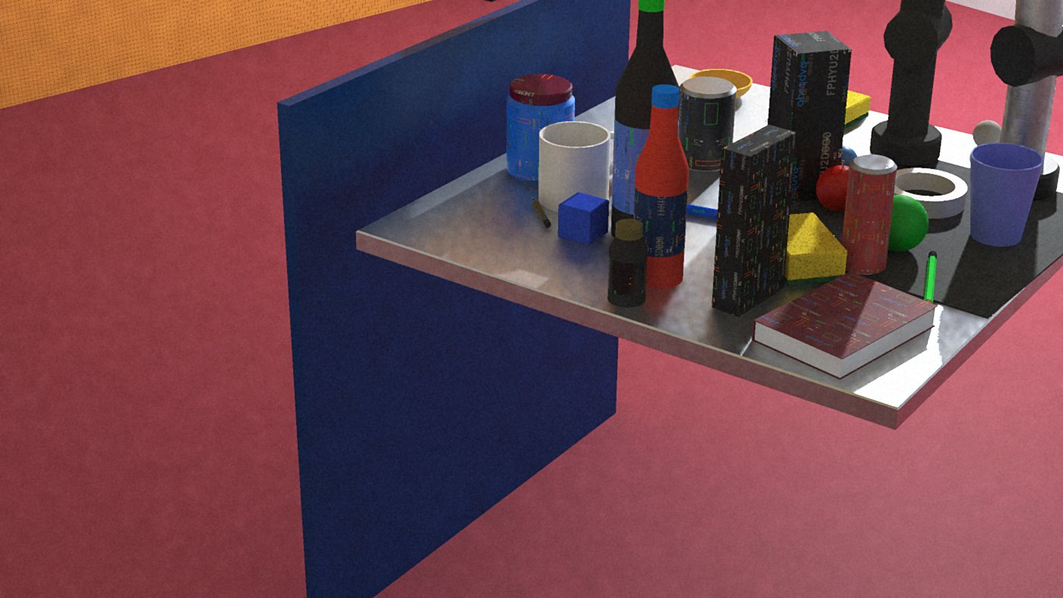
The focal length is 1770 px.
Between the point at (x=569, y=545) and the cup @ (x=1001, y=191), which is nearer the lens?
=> The cup @ (x=1001, y=191).
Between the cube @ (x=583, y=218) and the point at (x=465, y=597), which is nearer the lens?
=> The cube @ (x=583, y=218).
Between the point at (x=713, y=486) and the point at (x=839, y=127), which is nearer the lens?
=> The point at (x=839, y=127).
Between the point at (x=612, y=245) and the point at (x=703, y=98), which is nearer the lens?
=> The point at (x=612, y=245).
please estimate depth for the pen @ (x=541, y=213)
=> About 2.19 m from the camera.
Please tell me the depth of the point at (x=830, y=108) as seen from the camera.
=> Roughly 2.20 m from the viewpoint.
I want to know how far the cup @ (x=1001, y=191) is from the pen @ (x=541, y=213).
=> About 0.55 m apart.
